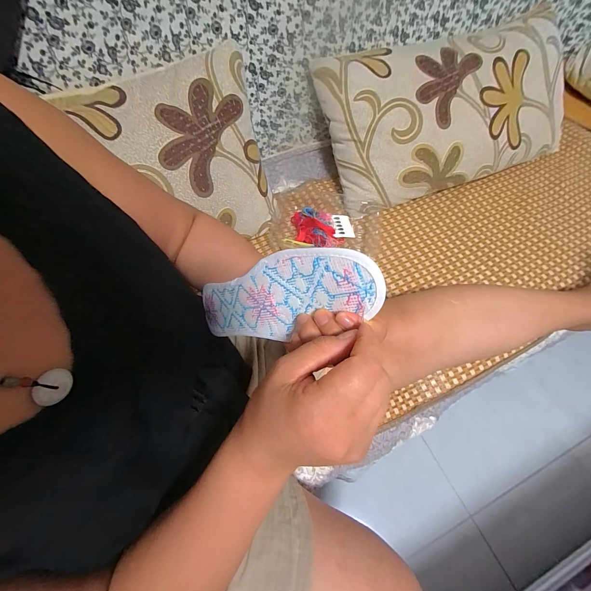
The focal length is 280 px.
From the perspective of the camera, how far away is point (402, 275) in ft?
1.99

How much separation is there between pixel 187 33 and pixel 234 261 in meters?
0.49

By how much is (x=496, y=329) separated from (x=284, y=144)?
2.006 feet

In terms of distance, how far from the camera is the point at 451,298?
47.1cm

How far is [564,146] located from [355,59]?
0.67 m

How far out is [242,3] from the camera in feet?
1.72

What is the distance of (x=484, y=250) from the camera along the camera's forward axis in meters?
0.63

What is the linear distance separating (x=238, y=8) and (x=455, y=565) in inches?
53.59

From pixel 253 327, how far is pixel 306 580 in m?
0.31

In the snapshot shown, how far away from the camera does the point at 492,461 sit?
840 mm

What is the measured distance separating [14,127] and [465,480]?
1101 millimetres

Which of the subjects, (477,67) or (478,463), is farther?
(478,463)

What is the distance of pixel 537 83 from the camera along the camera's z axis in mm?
664

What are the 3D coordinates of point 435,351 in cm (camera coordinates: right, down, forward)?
(21.9, 8.7, 44.4)

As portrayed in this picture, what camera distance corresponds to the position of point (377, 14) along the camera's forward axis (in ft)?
2.02

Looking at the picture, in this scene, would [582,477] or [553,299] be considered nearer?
[553,299]

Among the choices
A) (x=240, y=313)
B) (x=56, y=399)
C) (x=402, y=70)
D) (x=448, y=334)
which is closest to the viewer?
(x=56, y=399)

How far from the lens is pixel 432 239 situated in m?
0.65

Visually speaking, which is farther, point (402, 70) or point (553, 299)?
point (402, 70)

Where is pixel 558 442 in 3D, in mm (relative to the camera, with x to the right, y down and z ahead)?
(868, 485, 932)

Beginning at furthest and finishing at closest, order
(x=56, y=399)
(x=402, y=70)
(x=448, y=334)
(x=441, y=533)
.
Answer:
(x=441, y=533), (x=402, y=70), (x=448, y=334), (x=56, y=399)

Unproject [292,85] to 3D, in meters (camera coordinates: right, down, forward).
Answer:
(-0.006, -0.467, 0.630)

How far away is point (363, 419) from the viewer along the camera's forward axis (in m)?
0.17
